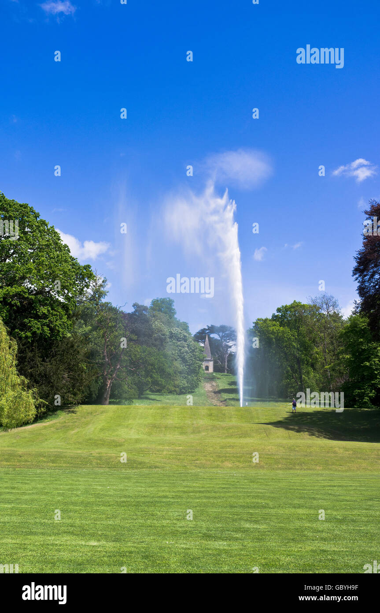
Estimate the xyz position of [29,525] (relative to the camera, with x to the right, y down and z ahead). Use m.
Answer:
(-3.71, 5.05, 9.72)

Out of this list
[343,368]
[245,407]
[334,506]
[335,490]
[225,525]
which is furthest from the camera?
[343,368]

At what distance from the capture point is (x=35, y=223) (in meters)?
39.4

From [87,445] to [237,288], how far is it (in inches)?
1021

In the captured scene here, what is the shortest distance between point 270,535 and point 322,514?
2.82 metres

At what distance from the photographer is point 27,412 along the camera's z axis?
28.3 metres

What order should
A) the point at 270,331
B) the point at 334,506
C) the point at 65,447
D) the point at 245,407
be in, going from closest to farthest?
1. the point at 334,506
2. the point at 65,447
3. the point at 245,407
4. the point at 270,331

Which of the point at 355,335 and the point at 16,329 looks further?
the point at 355,335

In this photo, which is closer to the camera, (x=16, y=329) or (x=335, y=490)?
(x=335, y=490)

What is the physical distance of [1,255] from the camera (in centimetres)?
3672

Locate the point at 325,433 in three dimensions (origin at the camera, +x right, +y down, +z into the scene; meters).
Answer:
(11.62, 10.88, 36.19)

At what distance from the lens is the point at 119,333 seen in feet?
199

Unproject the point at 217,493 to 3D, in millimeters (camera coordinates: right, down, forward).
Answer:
(978, 6572, 14836)

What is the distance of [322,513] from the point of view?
1139 centimetres

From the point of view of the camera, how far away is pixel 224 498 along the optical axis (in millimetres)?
13734

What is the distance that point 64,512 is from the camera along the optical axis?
1112 cm

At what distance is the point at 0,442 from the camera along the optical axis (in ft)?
111

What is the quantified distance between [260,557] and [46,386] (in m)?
36.4

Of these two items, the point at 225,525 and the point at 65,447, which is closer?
the point at 225,525

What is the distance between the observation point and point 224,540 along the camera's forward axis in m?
8.68

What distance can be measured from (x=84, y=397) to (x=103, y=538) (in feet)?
138

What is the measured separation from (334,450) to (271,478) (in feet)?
34.9

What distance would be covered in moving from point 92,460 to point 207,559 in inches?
738
